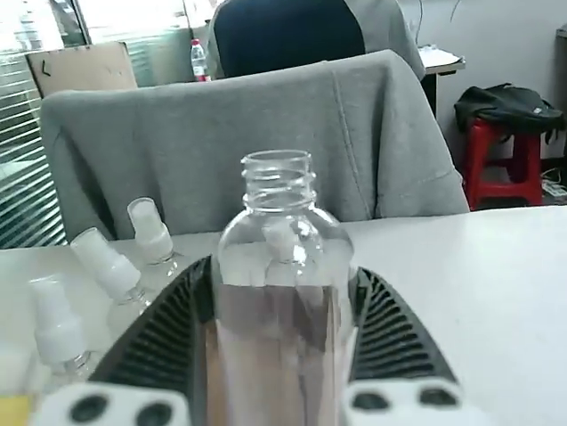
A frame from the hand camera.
### If you measured from the camera, would the surface at (298, 85) or the surface at (286, 241) be closer?
the surface at (286, 241)

### the depth at the surface at (196, 185)?
50.1 cm

### depth from camera for the surface at (89, 151)
50.4 cm

### For the surface at (554, 314) and the surface at (408, 149), which is farther from the camera?
the surface at (408, 149)

### the surface at (423, 113) further than 20 cm from cam
Write 1 for yes and 0 for no.
1

### Tell me how far it is between the surface at (408, 149) and the surface at (298, 85).
15.1 cm

